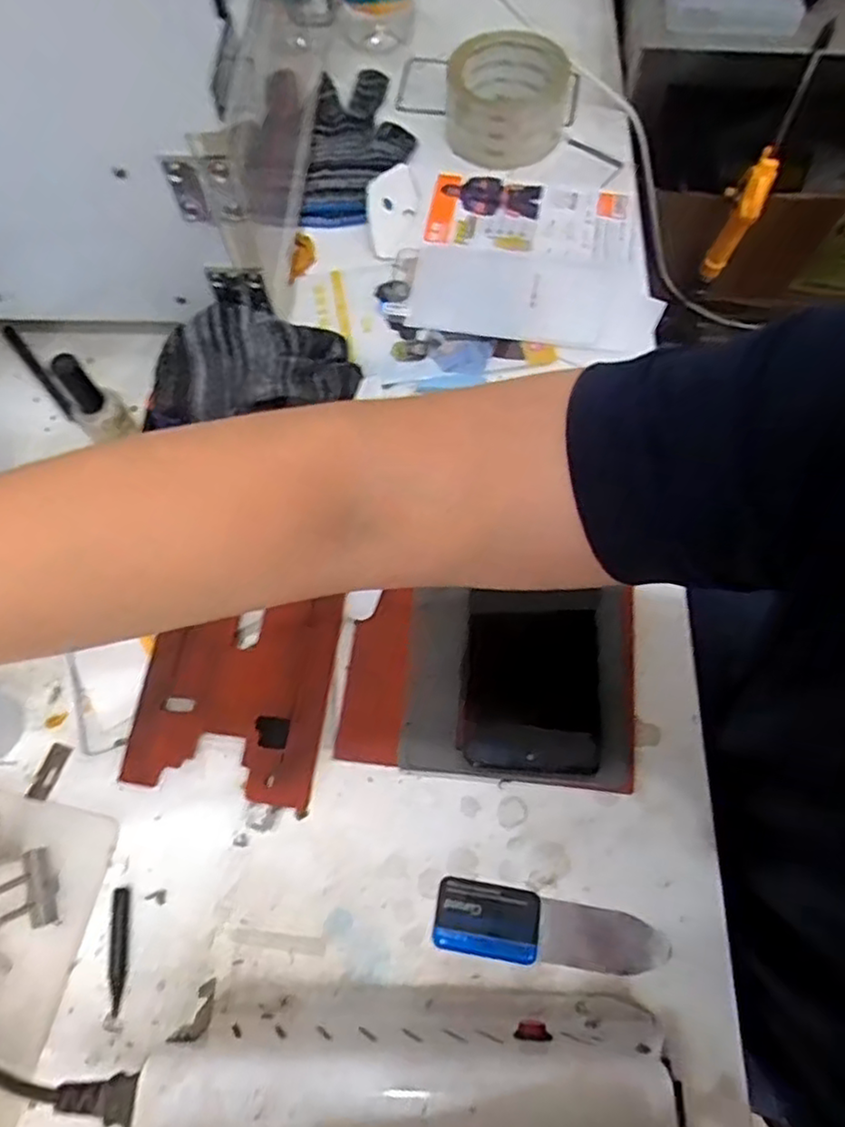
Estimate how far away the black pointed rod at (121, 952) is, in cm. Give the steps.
Opposite edges: (121, 887), (116, 1017)
True span: about 6.8 cm
Span in the image = sqrt((121 - 116)^2 + (1017 - 887)^2) = 130 px
Focal length: about 680 px
Depth = focal length * true span / span in the image = 680 * 6.8 / 130 = 35.6 cm
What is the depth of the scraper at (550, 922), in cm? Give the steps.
Opposite edges: (435, 910), (669, 956)
True span: about 12.6 cm
Span in the image = sqrt((669 - 435)^2 + (956 - 910)^2) = 238 px
Depth = focal length * true span / span in the image = 680 * 12.6 / 238 = 36.0 cm
